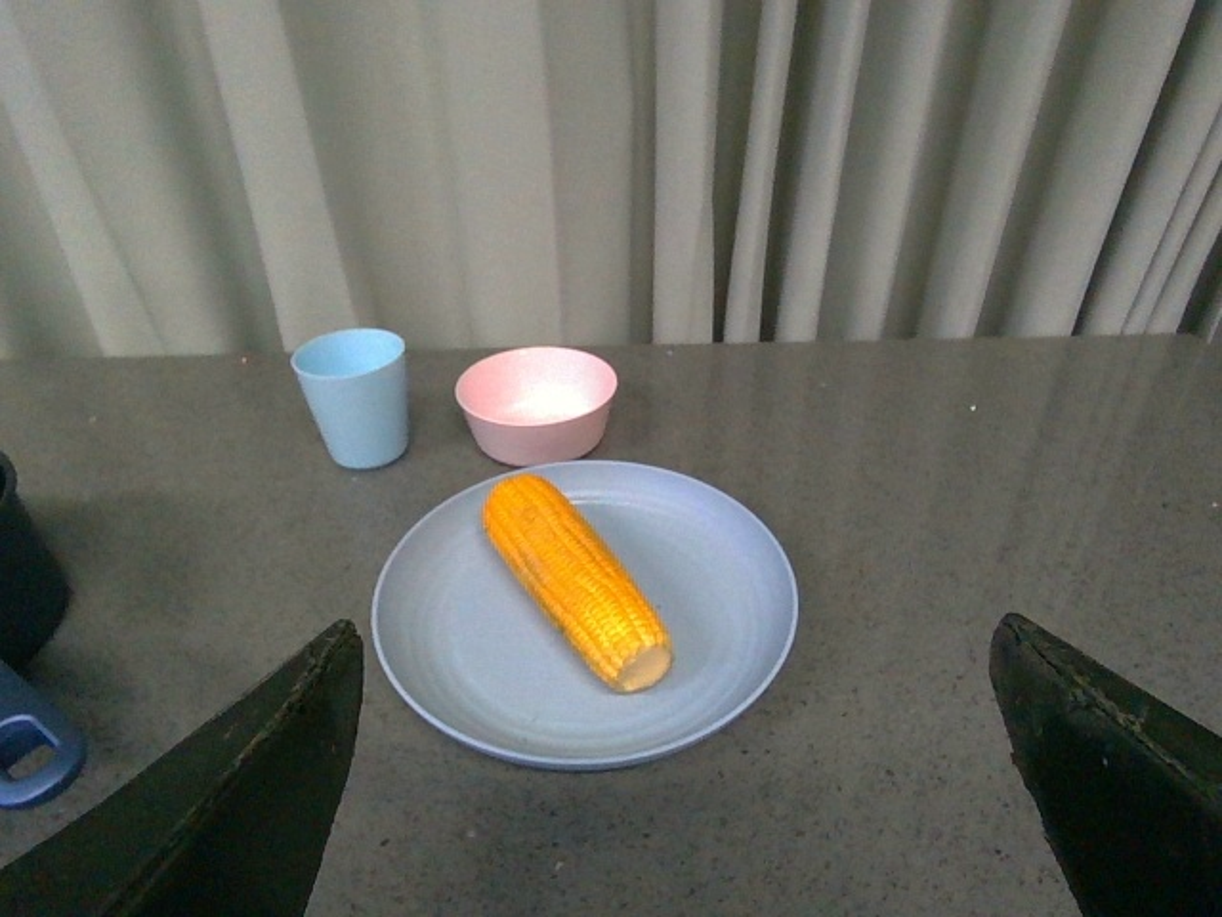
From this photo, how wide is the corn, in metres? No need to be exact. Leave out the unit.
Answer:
0.05
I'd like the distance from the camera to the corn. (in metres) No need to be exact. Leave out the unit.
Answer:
0.38
